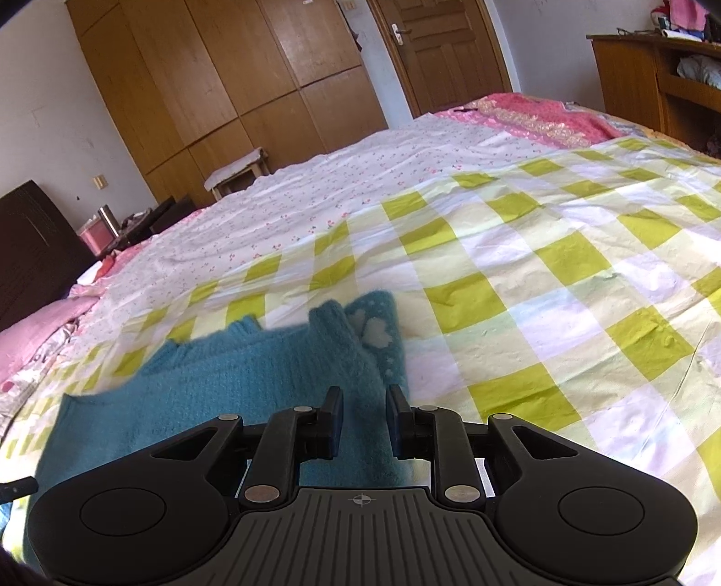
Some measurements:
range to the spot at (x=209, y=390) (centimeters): 24.3
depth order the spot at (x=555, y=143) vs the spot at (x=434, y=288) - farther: spot at (x=555, y=143)
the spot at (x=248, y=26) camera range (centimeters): 153.9
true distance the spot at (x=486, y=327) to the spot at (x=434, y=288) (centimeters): 6.7
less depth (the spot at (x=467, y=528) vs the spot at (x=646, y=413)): spot at (x=467, y=528)
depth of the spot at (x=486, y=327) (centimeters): 24.6
